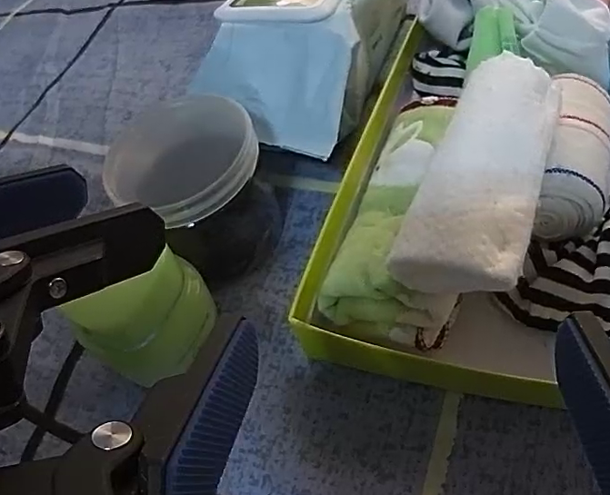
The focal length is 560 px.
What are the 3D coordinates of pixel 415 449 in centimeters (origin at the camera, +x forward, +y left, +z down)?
(19.6, -3.8, 7.6)

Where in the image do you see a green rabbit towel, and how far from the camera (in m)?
(369, 260), 0.205 m

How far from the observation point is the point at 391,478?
0.624ft

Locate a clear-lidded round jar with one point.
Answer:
(187, 169)

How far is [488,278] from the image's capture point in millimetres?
163

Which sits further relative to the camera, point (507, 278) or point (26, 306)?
point (507, 278)

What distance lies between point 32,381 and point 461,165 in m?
0.220

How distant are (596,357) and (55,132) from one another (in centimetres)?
36.2

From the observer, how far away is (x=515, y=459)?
0.603ft

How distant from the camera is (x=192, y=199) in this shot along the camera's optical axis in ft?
0.700

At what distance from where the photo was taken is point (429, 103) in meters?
0.247

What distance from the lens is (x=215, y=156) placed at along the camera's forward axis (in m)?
0.224

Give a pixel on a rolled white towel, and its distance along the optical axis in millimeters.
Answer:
(478,187), 179 millimeters

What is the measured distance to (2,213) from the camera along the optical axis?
0.512ft

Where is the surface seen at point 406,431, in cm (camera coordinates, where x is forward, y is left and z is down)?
(20.1, -3.6, 7.0)

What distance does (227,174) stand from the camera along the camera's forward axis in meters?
0.217

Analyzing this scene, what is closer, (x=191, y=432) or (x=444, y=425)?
(x=191, y=432)

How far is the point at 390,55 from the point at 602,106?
14.0cm

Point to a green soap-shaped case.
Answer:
(142,314)

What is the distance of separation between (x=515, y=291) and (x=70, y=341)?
20.6 cm

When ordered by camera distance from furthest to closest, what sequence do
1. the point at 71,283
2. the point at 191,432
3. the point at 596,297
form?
the point at 596,297, the point at 71,283, the point at 191,432
